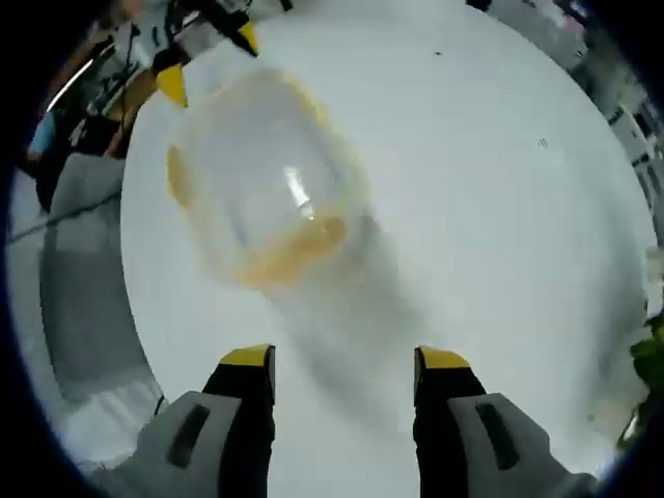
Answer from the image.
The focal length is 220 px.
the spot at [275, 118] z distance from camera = 21.4 cm
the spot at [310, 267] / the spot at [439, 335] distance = 12.3 cm
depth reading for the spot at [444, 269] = 16.8 cm
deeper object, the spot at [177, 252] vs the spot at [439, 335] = The spot at [177, 252]
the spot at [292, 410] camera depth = 16.3 cm
